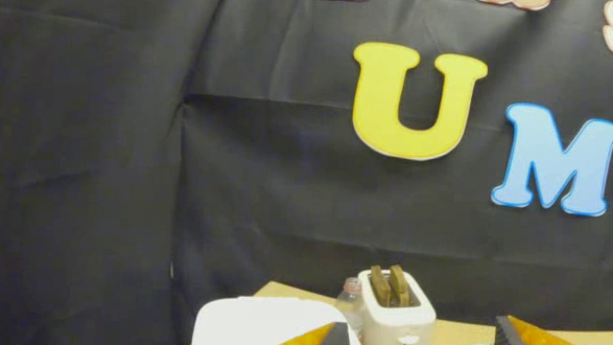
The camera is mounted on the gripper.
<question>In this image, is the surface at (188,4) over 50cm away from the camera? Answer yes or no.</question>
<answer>yes</answer>
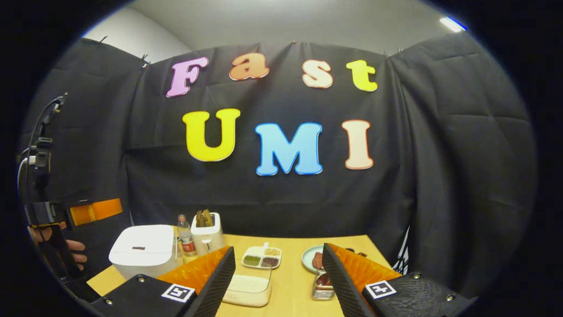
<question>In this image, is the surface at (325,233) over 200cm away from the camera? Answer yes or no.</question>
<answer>no</answer>
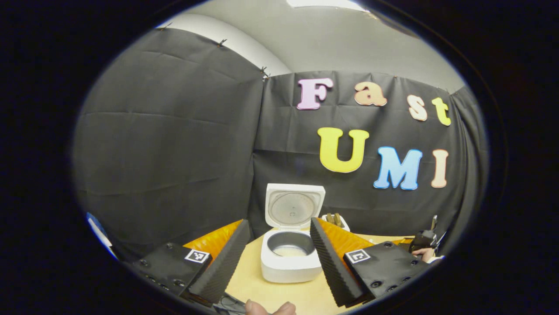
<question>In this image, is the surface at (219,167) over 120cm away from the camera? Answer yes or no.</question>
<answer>no</answer>
